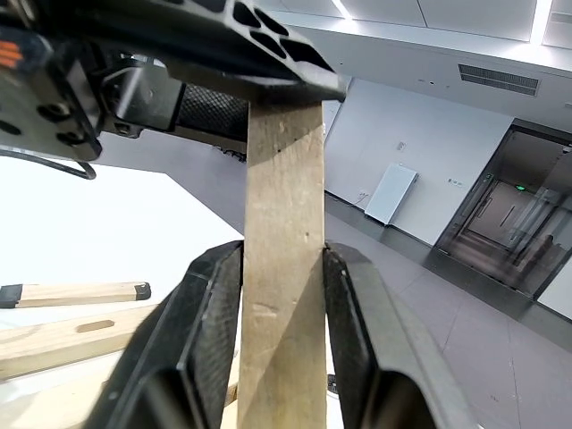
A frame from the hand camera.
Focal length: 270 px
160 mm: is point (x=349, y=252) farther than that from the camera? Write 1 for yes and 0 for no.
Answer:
0
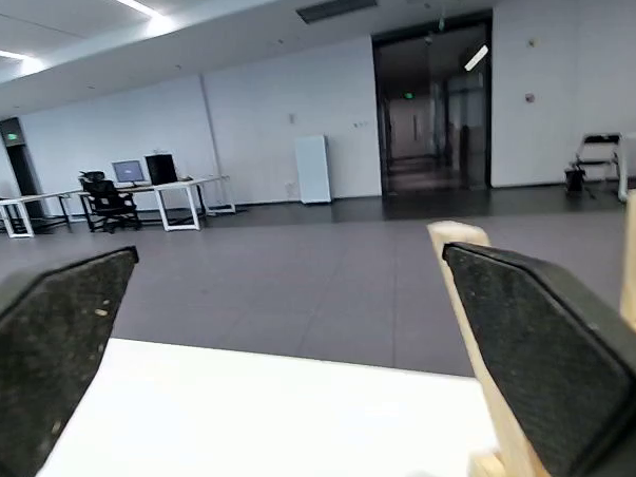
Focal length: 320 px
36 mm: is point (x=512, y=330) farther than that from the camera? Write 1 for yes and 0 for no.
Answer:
1
